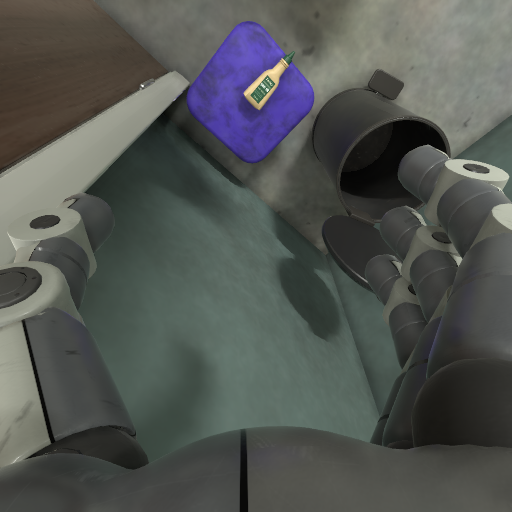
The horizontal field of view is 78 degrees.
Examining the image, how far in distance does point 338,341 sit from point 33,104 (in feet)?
2.570

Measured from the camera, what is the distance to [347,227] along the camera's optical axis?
0.699m

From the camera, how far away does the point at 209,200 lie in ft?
2.609

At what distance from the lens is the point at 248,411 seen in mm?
455

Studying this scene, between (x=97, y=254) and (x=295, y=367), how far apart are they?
0.411 m

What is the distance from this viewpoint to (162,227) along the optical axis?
58.0 cm

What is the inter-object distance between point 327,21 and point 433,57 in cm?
31.5

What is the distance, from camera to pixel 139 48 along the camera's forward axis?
0.799 metres

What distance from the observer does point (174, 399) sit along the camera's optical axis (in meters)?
0.381

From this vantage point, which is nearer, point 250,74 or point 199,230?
point 199,230

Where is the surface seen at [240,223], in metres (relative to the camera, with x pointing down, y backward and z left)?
(-0.088, -0.846, 0.042)

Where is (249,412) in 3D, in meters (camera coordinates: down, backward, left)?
(0.228, -0.455, 0.009)

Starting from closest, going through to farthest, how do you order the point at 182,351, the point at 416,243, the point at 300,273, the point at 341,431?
the point at 416,243
the point at 182,351
the point at 341,431
the point at 300,273

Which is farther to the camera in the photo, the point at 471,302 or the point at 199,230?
the point at 199,230

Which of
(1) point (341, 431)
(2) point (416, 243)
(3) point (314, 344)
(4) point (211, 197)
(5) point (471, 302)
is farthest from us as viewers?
(4) point (211, 197)

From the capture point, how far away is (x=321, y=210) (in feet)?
3.735

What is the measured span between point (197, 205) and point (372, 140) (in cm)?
59.9

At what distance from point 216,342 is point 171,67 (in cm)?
77.4

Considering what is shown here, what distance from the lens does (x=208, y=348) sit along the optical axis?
474 millimetres

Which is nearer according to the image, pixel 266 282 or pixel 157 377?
pixel 157 377

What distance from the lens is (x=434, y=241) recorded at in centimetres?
13.0

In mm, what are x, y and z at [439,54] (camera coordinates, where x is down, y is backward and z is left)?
(-554, -859, -504)

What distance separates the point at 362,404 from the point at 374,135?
2.489 feet
